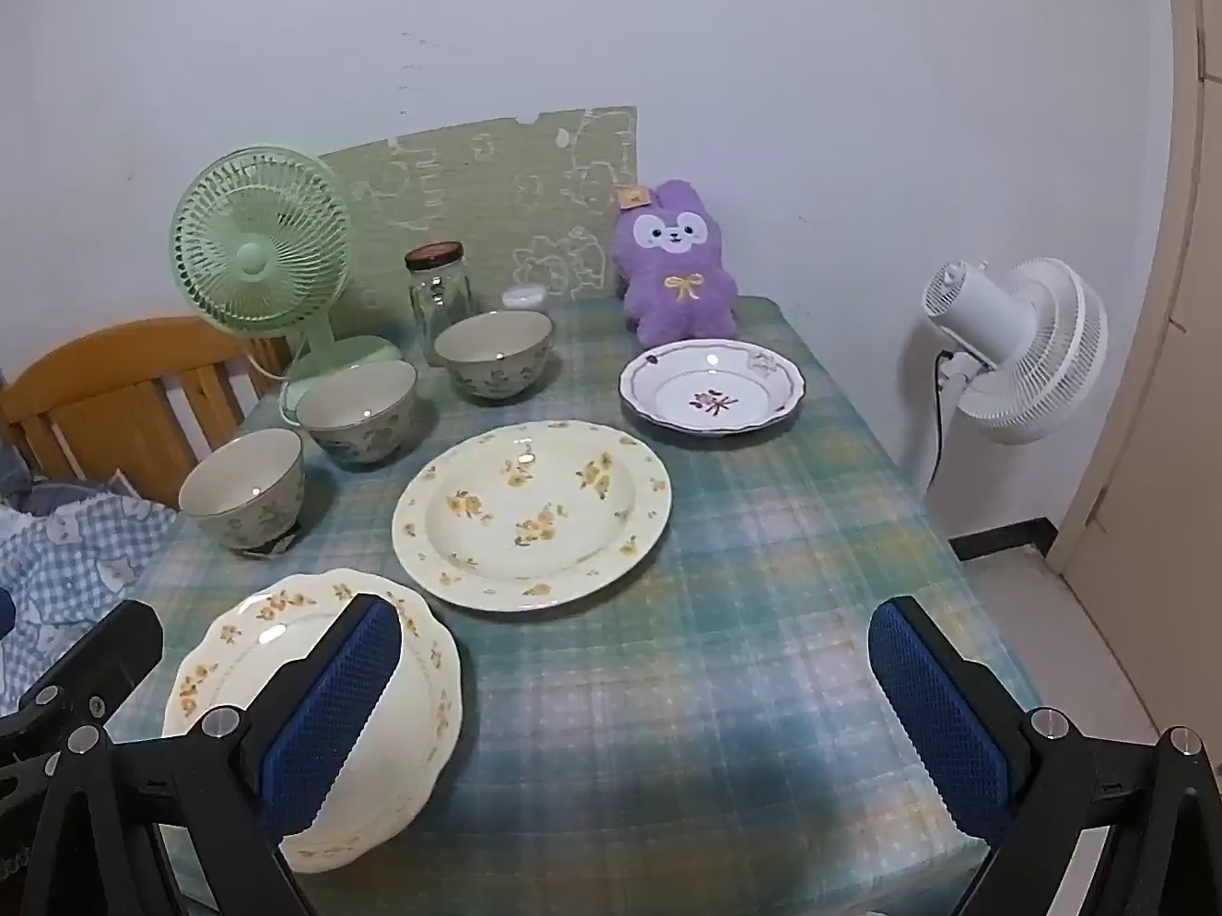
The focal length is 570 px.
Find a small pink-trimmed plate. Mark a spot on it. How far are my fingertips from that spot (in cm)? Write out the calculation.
Where the fingertips would meet: at (637, 595), depth ~ 12.9 cm
Small pink-trimmed plate: at (695, 386), depth ~ 57.4 cm
Forward = object depth - fingertip depth = 57.4 - 12.9 = 44.5 cm
Right of the fingertips ~ 6.3 cm
Down from the fingertips ~ -8.9 cm
Distance = sqrt(forward**2 + right**2 + down**2) = sqrt(44.5**2 + 6.3**2 + (-8.9)**2) = 45.8 cm
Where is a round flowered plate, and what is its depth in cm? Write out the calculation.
Pixel: (532, 515)
Opposite edges: (394, 540), (670, 491)
Apparent size = sqrt((670 - 394)**2 + (540 - 491)**2) = 280 px
True size ~ 20.1 cm
Depth = focal length * true size / apparent size = 570 * 20.1 / 280 = 40.9 cm
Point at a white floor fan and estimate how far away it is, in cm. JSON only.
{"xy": [1028, 323], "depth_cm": 63.1}
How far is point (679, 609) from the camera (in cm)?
35.7
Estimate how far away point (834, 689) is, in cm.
29.6
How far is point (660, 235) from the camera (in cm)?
64.5
